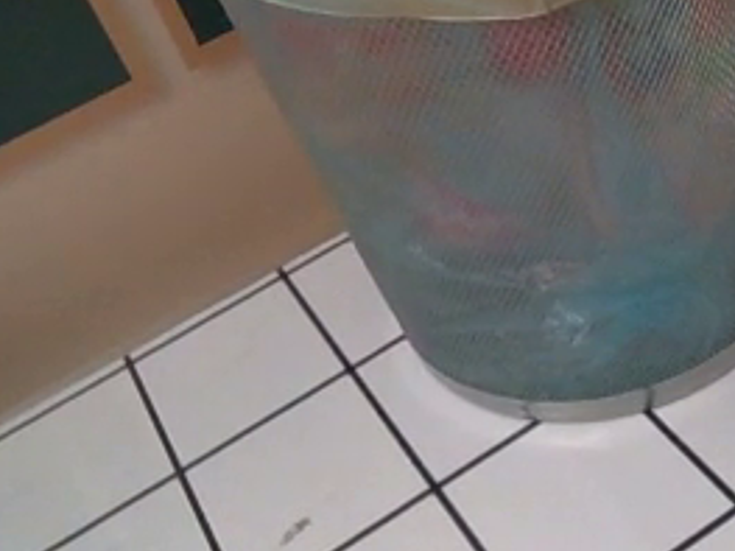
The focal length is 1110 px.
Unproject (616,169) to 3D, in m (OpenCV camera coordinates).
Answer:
(0.090, -0.039, 0.393)

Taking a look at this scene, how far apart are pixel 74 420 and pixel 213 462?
104mm

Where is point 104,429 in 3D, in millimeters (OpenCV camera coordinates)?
(-140, 83, 622)

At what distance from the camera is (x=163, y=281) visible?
707 millimetres

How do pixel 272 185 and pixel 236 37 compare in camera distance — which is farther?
pixel 272 185

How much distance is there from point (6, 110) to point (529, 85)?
381 mm

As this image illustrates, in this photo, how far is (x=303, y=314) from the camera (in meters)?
0.637

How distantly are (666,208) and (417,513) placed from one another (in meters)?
0.186

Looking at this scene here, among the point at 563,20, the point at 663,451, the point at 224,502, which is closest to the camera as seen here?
the point at 563,20

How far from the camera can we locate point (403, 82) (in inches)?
14.65

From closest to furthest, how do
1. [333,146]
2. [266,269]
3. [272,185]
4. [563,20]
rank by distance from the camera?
[563,20] < [333,146] < [266,269] < [272,185]

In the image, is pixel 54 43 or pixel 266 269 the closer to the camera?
pixel 54 43

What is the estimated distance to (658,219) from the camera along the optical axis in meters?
0.420

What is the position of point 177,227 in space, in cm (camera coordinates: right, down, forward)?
(-11.7, -3.0, 72.3)

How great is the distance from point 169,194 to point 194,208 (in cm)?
1.9

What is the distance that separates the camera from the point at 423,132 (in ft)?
1.279

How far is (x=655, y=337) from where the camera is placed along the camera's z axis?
465 mm

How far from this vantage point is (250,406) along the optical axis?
0.595m

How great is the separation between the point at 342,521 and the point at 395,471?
3.4cm

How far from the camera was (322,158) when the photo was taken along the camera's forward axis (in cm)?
44.7

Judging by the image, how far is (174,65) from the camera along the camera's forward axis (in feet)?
2.202

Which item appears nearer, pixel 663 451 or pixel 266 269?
pixel 663 451

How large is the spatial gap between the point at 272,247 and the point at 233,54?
0.117 meters
